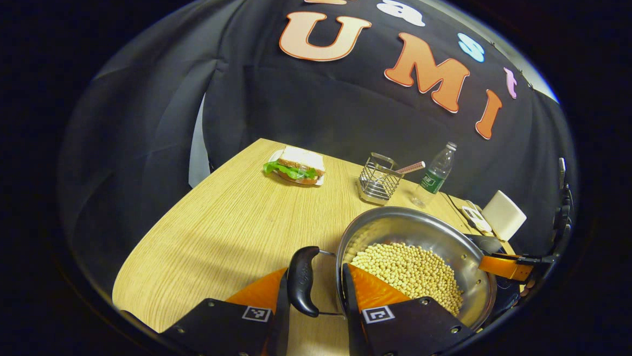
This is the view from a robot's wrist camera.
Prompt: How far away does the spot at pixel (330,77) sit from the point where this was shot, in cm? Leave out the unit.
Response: 54

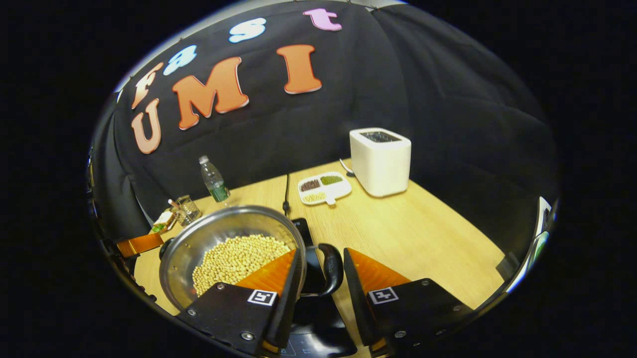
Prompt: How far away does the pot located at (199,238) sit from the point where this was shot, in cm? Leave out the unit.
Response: 21

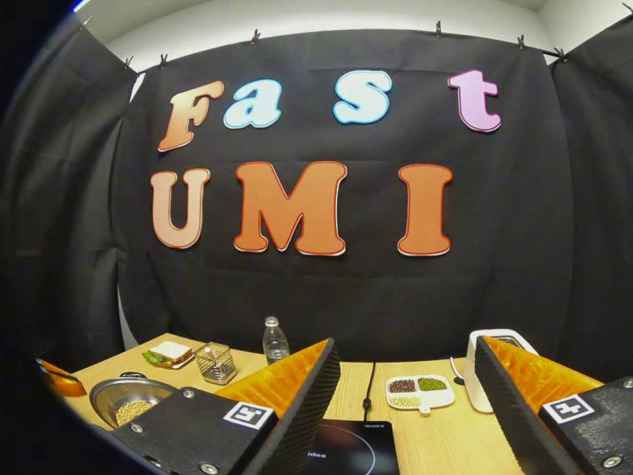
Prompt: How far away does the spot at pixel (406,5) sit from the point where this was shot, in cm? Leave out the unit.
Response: 90

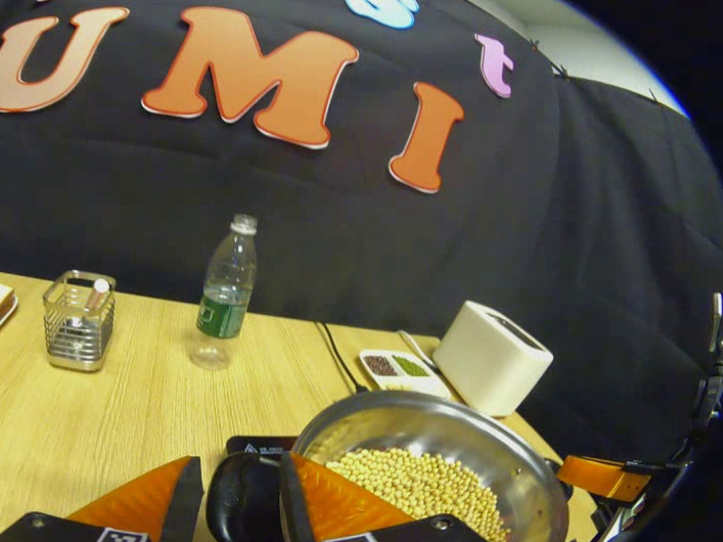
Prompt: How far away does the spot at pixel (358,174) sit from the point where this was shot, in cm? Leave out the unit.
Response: 68

